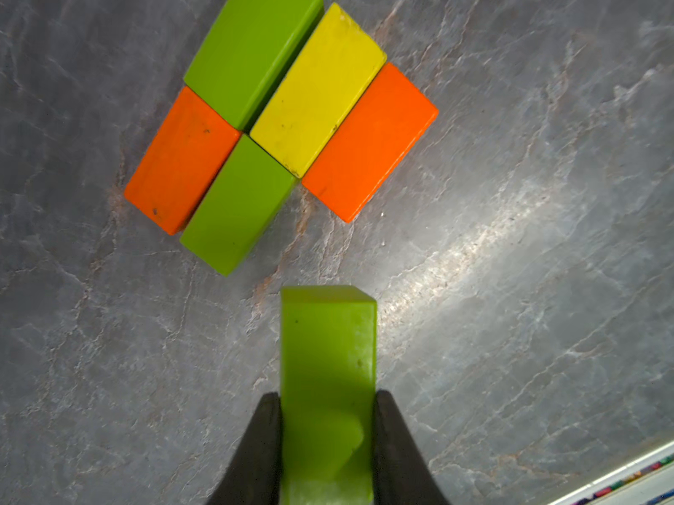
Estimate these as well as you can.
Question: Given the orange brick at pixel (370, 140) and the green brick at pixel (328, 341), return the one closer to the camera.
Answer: The green brick

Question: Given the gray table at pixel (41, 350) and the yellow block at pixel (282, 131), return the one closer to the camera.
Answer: The yellow block

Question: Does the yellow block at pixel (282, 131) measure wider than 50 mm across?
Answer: No

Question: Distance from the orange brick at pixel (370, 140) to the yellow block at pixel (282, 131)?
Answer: 38 mm

